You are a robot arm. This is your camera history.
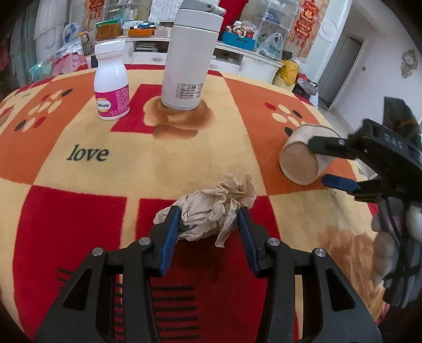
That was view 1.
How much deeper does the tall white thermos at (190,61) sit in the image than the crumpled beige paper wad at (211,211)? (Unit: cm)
6.2 cm.
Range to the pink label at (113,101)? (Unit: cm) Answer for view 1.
16.7 cm.
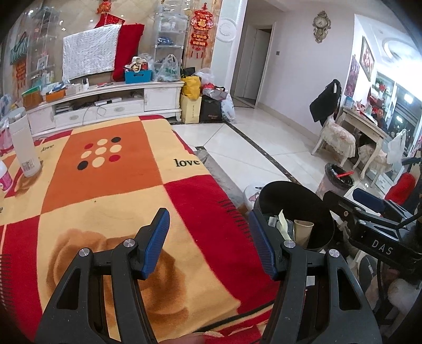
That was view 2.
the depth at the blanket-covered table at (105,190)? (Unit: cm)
24.5 cm.
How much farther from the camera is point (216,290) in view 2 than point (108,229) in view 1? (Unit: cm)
4.8 cm.
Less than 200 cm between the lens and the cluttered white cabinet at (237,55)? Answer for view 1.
Yes.
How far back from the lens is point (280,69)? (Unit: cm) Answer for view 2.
241.5 cm.
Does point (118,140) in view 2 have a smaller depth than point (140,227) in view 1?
No.
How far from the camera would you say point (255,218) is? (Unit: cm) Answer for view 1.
14.3 cm.
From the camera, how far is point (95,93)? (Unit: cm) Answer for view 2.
118.8 cm.
